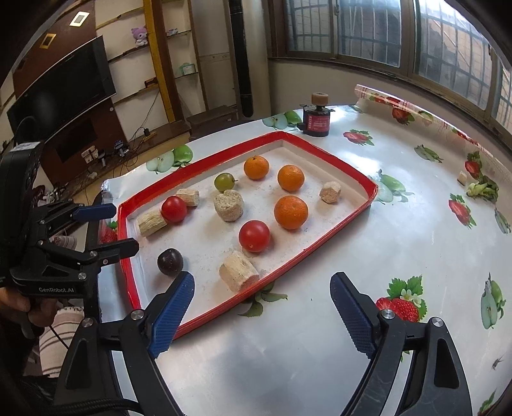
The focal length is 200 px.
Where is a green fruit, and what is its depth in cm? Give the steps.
Pixel: (225, 182)
Edge pixels: (214, 186), (234, 178)
Span in pixels = √((234 - 214)² + (186 - 178)²) = 22 px
Actual span ≈ 2.9 cm
Depth = focal length × actual span / span in pixels = 200 × 2.9 / 22 = 26.4 cm
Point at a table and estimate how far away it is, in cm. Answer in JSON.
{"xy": [367, 230], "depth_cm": 21.0}
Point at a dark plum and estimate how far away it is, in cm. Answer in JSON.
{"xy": [169, 262], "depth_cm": 17.6}
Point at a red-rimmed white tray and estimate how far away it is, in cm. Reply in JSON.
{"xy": [307, 253], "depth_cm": 17.0}
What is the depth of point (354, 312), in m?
0.08
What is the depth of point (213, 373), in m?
0.13
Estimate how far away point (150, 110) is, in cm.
154.7
